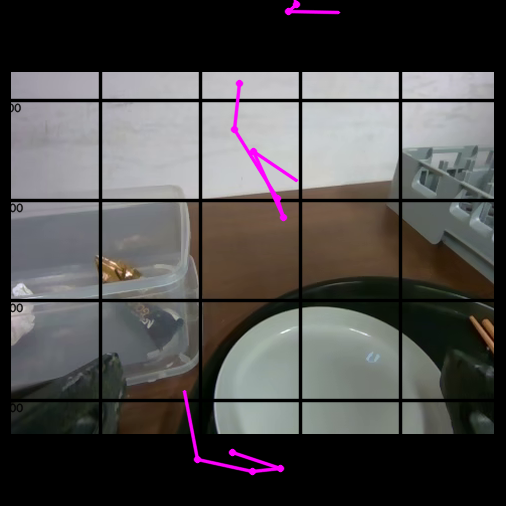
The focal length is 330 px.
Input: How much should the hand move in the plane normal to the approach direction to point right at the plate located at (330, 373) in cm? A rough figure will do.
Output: The offset is 4cm right and 15cm down.
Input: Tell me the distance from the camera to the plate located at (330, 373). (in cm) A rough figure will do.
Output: I'd estimate 29cm.
